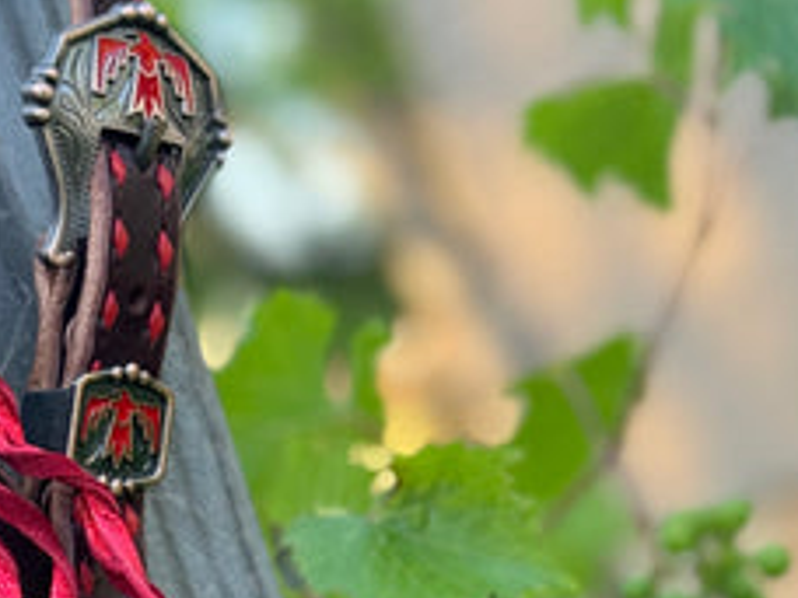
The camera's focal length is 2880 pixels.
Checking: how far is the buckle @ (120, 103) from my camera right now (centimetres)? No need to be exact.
Around 56 cm.

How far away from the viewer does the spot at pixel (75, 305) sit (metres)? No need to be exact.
Approximately 0.57 m.

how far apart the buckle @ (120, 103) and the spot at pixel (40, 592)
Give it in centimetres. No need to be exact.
10 cm or so.

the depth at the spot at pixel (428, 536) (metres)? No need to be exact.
I'd estimate 0.69 m.

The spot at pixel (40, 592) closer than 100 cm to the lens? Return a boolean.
True

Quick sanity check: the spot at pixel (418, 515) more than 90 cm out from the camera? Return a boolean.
False

